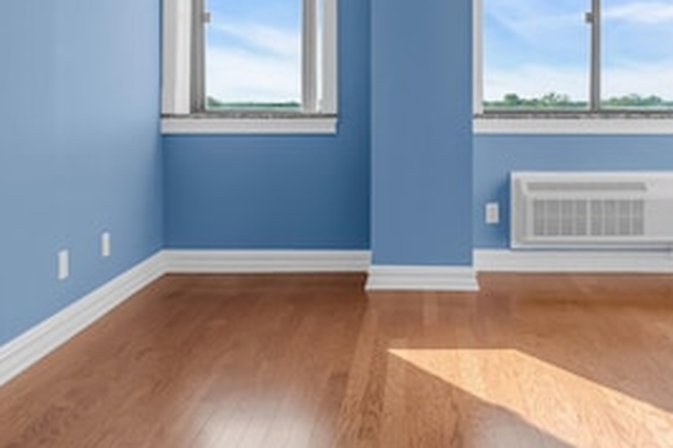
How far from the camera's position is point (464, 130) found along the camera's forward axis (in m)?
4.17

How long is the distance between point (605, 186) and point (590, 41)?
1.00m

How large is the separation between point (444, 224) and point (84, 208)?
199cm

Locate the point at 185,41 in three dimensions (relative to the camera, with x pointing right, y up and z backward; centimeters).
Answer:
(-100, 125, -481)

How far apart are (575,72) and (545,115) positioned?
411 millimetres

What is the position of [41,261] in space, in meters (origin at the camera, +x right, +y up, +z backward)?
(-1.30, -0.14, -3.43)

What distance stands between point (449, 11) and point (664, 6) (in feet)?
5.39

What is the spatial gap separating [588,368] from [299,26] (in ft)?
9.62

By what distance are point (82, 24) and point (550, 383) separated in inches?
111

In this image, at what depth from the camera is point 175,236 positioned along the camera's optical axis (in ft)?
16.3

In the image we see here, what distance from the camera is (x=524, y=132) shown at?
4537mm

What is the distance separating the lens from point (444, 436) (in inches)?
98.9

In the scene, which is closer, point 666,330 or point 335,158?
point 666,330

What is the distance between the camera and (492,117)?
455 cm

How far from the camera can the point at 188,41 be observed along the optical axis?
4846 mm

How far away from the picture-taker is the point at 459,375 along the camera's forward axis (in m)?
3.04

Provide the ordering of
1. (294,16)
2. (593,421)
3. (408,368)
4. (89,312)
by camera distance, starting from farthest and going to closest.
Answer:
(294,16), (89,312), (408,368), (593,421)

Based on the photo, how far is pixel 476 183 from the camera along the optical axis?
4632 mm

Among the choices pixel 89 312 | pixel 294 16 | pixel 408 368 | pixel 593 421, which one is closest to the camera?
pixel 593 421

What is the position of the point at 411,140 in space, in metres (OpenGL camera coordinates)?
(0.47, 0.52, -4.24)

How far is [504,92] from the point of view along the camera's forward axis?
4.67m

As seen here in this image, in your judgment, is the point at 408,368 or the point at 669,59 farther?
the point at 669,59

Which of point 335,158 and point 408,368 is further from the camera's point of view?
point 335,158
